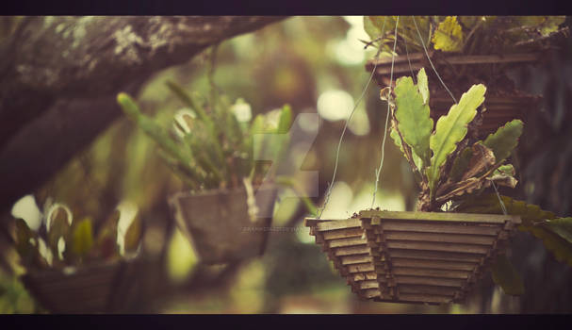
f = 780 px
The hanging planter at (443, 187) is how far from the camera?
Around 0.905m.
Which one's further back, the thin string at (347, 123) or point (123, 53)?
Point (123, 53).
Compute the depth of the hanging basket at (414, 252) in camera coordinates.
Around 0.872m.
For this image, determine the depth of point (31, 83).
Around 1.295m.
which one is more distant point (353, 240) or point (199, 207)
Point (199, 207).
